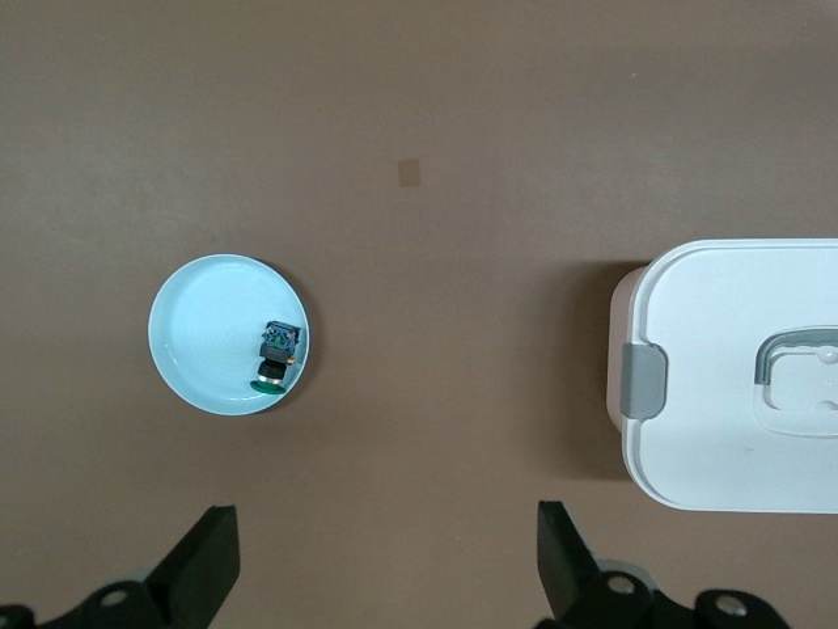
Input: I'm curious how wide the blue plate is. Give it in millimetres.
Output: ~183 millimeters
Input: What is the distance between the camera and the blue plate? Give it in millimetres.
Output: ~585 millimeters
